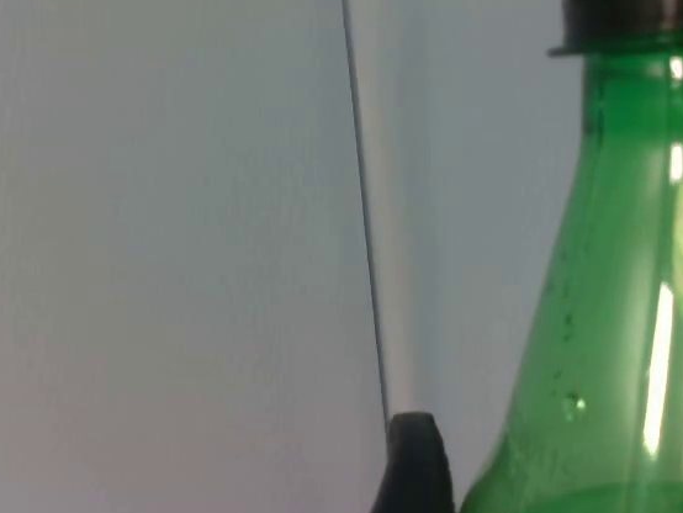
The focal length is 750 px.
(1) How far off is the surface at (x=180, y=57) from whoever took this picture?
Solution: 23.3 cm
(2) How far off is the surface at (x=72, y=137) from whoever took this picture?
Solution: 22.4 cm
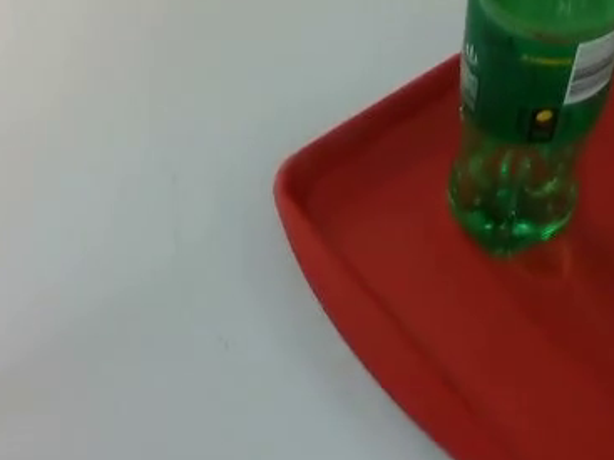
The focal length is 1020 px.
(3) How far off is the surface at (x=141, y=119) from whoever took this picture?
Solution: 57.3 cm
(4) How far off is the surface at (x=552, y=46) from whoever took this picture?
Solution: 37.7 cm
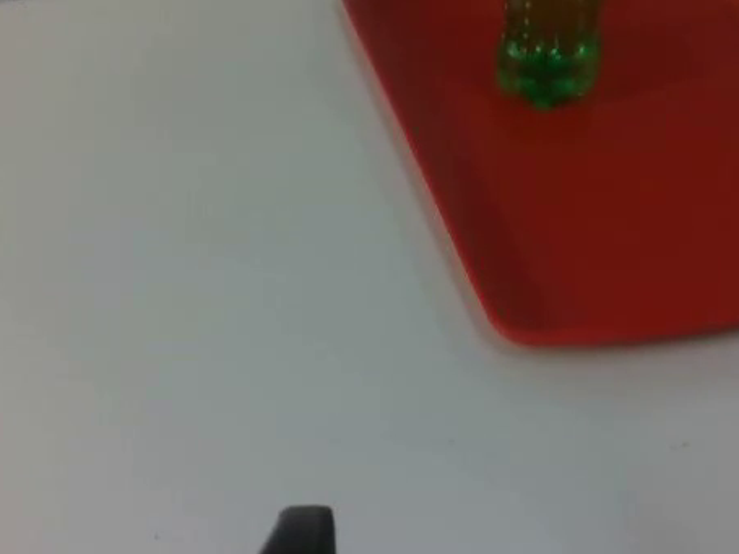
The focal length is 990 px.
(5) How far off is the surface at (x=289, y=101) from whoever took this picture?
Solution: 63.4 cm
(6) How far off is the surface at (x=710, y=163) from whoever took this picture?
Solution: 57.0 cm
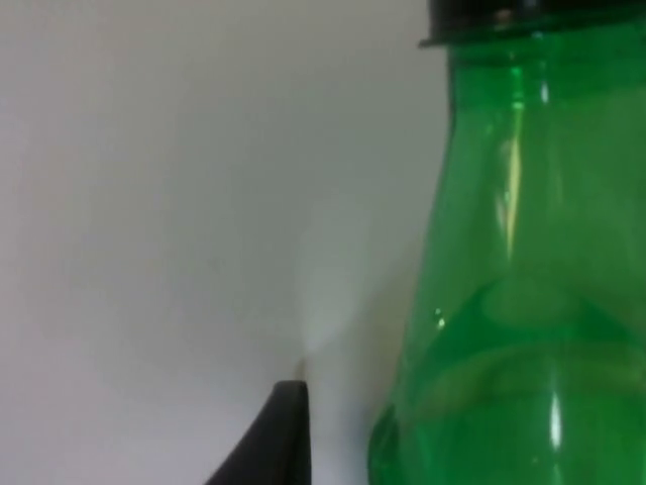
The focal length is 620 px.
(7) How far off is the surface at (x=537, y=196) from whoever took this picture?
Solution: 11.3 cm
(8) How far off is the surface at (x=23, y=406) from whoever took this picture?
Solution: 12.8 cm
